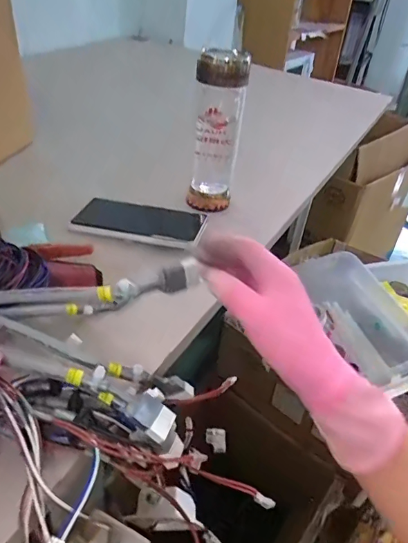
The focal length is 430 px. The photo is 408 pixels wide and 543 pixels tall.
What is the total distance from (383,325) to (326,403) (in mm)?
585

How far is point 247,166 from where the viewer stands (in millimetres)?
1651

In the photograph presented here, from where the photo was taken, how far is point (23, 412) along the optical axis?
0.959ft

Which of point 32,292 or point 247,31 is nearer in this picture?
point 32,292

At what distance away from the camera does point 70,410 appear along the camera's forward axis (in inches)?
12.37

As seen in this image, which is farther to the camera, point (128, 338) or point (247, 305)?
point (128, 338)

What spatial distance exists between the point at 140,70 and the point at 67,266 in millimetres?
1312

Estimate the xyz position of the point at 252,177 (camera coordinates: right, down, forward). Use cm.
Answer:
(18.9, -36.9, 170.9)

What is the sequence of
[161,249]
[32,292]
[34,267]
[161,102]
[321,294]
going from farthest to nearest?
[161,102] → [321,294] → [161,249] → [34,267] → [32,292]

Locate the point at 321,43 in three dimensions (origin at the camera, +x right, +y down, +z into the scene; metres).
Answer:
(0.621, -1.201, 2.288)

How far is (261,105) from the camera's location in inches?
54.02

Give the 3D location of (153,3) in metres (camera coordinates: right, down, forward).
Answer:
(-0.156, -0.826, 1.335)

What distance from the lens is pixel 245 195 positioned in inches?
71.16

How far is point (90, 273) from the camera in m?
0.44

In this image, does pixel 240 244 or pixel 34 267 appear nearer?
pixel 240 244

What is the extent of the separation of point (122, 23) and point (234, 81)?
3.522 ft

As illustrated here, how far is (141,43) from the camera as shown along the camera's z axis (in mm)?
1460

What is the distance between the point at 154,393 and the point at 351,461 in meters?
0.16

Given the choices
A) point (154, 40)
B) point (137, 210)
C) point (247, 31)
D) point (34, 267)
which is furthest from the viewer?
point (247, 31)

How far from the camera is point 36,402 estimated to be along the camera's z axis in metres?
0.32

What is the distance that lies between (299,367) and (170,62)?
56.73 inches

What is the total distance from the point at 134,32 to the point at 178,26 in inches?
5.68

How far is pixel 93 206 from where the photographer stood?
1.897 feet
